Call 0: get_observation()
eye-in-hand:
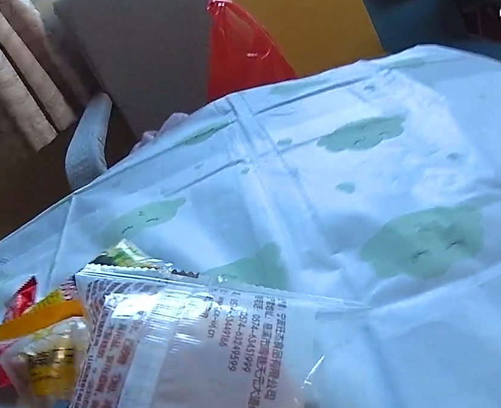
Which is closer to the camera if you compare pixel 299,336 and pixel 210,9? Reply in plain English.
Between pixel 299,336 and pixel 210,9, the one that comes first in depth is pixel 299,336.

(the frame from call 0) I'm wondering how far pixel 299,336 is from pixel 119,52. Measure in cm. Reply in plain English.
A straight line from pixel 119,52 to pixel 299,336 would be 96.0 cm long.

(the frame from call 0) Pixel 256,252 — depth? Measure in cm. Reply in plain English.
The depth at pixel 256,252 is 19.9 cm.

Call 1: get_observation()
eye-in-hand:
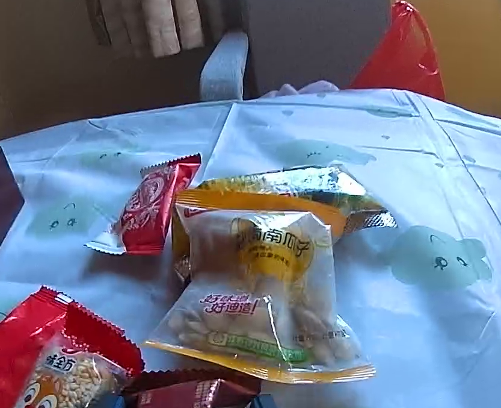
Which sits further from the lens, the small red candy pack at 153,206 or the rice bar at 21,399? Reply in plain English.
From the camera's viewpoint, the farther of the rice bar at 21,399 and the small red candy pack at 153,206 is the small red candy pack.

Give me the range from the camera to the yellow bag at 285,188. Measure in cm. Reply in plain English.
The photo places the yellow bag at 285,188 at a depth of 18.3 cm.

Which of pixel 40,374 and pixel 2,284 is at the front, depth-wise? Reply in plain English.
Of the two, pixel 40,374 and pixel 2,284, the one nearest the camera is pixel 40,374.

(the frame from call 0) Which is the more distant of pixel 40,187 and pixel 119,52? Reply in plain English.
Between pixel 119,52 and pixel 40,187, the one that lies farther from the camera is pixel 40,187.

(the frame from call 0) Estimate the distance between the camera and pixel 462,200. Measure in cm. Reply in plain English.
Pixel 462,200 sits 18.3 cm from the camera.

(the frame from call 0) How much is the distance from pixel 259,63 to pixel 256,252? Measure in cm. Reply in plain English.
From pixel 259,63 to pixel 256,252 it is 44.1 cm.

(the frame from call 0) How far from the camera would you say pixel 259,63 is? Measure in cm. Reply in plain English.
The camera is separated from pixel 259,63 by 56.1 cm.

